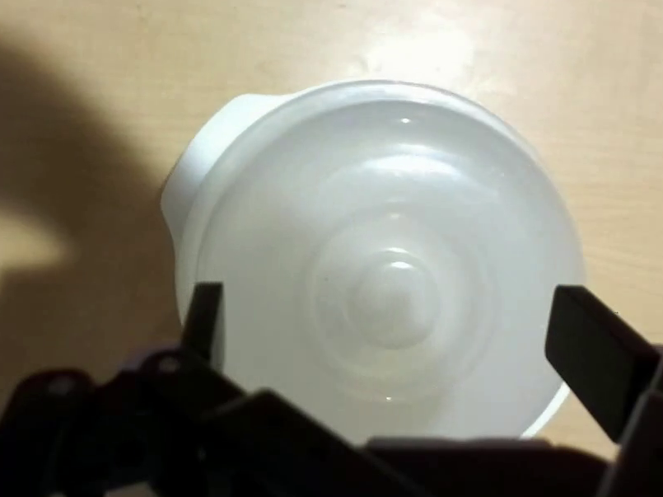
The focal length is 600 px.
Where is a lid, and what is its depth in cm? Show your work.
Location: (382, 236)
Edges: (178, 261), (582, 261)
Size in the image = 582 - 178 = 404 px
Physical size ≈ 18.7 cm
Depth = focal length · physical size / size in the image = 600 · 18.7 / 404 = 27.8 cm
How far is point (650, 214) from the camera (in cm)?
39.7
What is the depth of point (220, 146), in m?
0.285
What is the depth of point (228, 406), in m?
0.096
